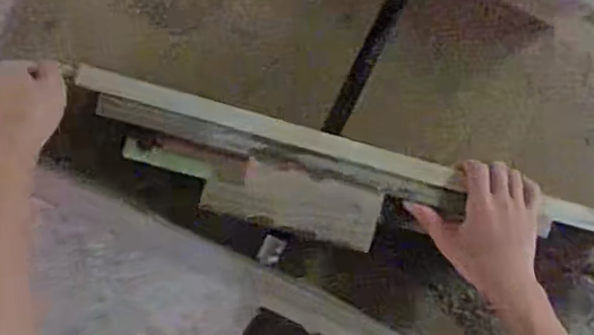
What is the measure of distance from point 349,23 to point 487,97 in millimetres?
196

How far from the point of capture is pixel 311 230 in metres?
0.695

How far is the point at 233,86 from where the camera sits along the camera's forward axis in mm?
780

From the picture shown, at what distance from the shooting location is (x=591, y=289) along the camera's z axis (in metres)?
0.751

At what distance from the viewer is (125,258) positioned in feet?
5.114

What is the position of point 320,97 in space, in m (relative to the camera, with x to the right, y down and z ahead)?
(0.029, -0.083, 0.772)

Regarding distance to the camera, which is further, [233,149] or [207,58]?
[207,58]

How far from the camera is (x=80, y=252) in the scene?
152.5 centimetres

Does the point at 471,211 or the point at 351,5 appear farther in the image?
the point at 351,5

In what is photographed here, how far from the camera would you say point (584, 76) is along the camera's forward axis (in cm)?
77.3

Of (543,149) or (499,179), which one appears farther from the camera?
(543,149)

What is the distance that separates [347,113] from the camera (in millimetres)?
777

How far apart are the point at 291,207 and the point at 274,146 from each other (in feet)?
0.220

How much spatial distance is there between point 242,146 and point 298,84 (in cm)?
13.9

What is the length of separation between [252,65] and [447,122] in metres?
0.250

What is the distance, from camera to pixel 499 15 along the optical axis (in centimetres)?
75.9

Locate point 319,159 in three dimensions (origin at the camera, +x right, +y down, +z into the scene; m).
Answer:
(0.024, -0.009, 0.689)

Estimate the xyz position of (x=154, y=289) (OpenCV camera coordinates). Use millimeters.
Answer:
(-334, 286, 1574)

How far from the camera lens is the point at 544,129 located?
78.9cm

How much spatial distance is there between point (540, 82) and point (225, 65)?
383mm

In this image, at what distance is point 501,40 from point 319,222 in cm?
31.6
